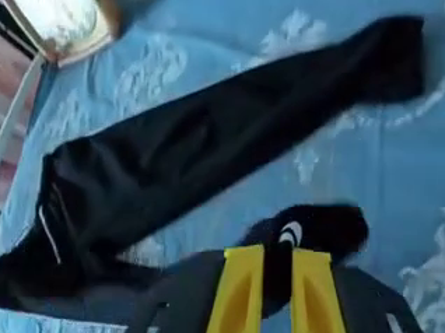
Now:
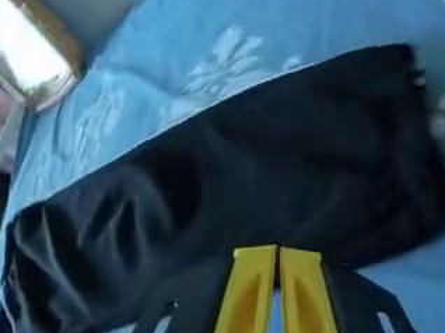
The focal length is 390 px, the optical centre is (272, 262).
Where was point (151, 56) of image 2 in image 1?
[213, 23]
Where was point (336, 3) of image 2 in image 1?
[381, 10]
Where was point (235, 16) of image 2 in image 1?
[298, 3]
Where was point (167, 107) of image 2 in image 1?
[242, 61]
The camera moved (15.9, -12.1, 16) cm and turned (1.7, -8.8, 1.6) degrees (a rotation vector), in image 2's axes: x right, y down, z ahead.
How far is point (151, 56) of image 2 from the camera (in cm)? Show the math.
In image 1: (213, 23)
Lens distortion: too large to triangulate
Estimated depth ~ 51.8 cm
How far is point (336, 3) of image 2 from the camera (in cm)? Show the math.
In image 1: (381, 10)
Lens distortion: too large to triangulate
Estimated depth ~ 29.2 cm
